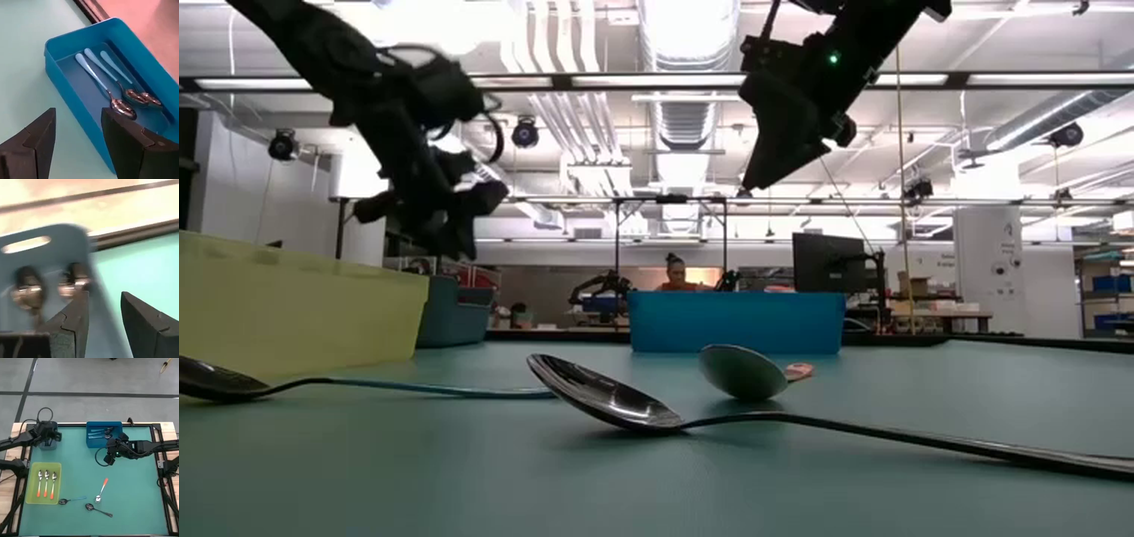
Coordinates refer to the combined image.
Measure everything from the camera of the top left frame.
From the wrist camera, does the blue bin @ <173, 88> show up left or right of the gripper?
right
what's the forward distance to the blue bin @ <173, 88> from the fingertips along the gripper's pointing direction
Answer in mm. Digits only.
186
